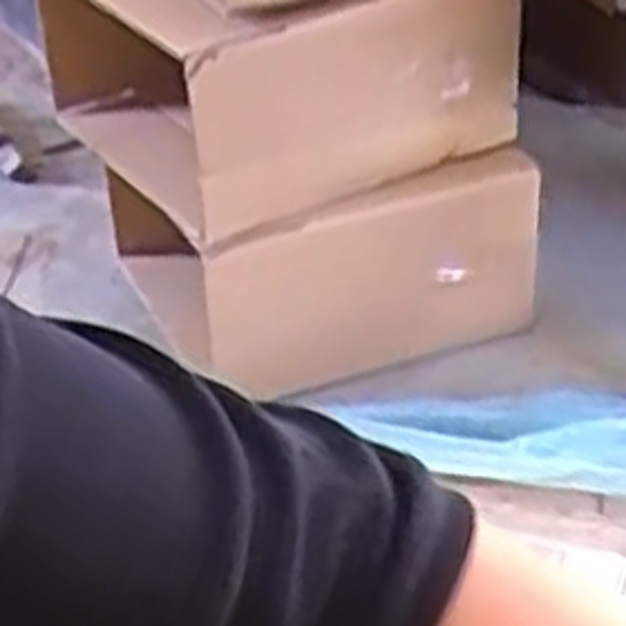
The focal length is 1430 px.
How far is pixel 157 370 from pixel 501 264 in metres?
1.172

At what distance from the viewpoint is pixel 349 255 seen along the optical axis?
1.424 meters

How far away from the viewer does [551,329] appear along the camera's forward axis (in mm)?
1574

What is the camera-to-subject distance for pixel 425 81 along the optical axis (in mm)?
1370

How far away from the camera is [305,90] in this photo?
1.314m

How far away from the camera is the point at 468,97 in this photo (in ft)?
4.668

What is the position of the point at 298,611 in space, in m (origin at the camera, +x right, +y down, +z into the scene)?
(-0.003, 0.064, 0.304)

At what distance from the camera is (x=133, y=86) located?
1.455 metres

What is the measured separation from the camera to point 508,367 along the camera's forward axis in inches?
60.50

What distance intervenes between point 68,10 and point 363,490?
4.100 ft

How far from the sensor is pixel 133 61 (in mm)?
1437

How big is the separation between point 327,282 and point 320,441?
1.102 meters

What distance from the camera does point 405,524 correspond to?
1.061ft

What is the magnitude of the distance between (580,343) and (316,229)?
33.0cm

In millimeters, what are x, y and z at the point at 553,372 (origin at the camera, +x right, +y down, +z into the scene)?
(255, 63, 1504)

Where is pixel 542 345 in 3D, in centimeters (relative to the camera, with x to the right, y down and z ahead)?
(24.9, 3.5, 154.5)
